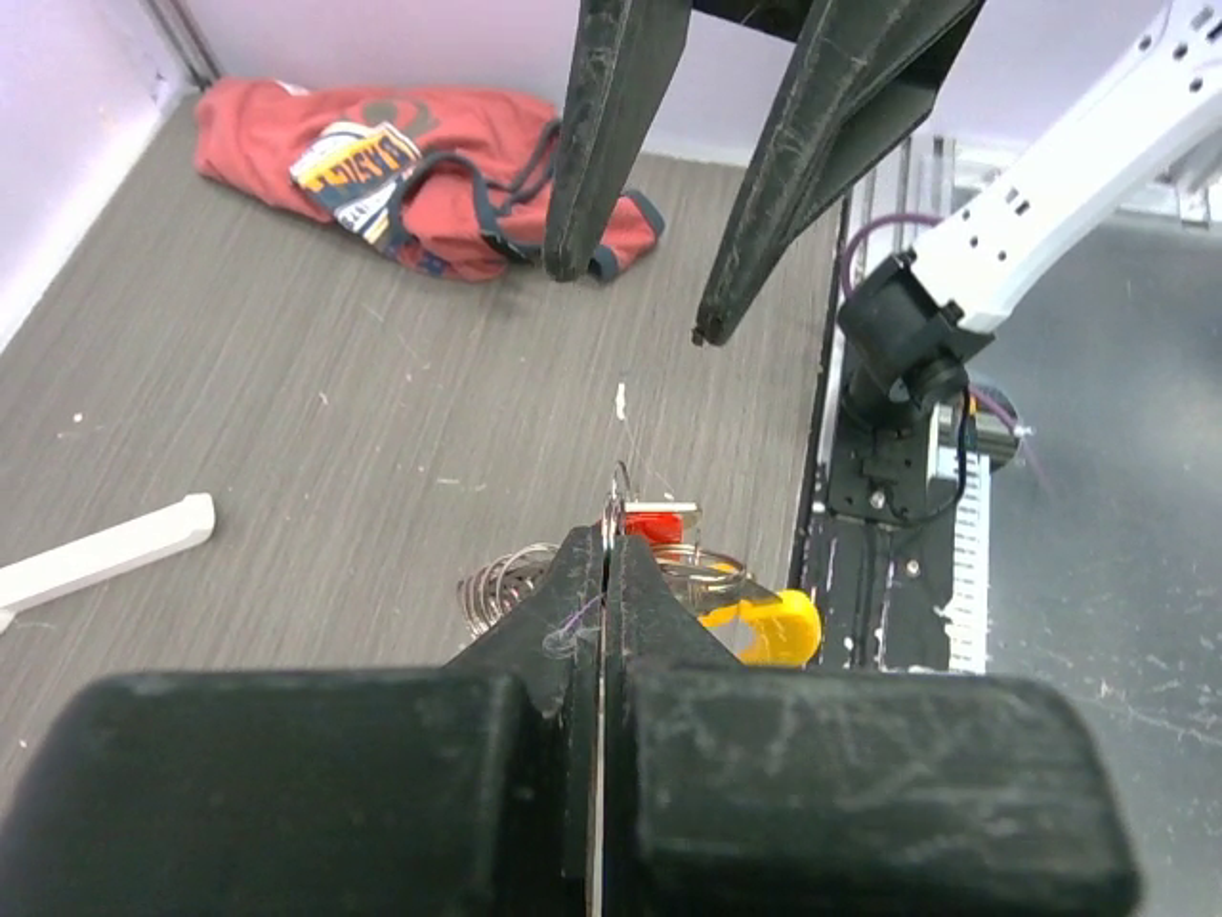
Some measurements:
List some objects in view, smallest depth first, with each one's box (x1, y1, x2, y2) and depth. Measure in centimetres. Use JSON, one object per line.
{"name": "white plastic handle", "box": [0, 493, 216, 630], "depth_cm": 54.4}
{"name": "red cloth bag", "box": [195, 78, 664, 281], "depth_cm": 64.0}

